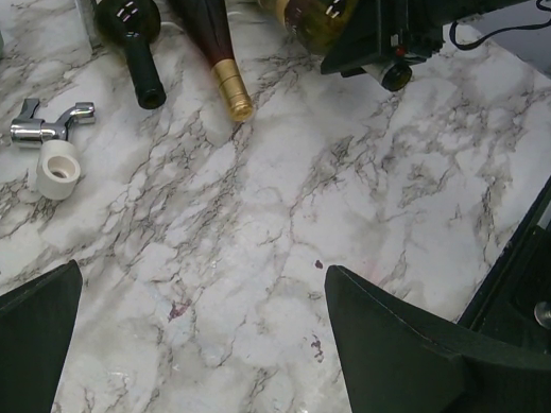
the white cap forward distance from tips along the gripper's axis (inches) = 8.0
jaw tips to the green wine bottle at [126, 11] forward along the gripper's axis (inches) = 14.5
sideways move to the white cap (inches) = 5.7 left
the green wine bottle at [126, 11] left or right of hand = left
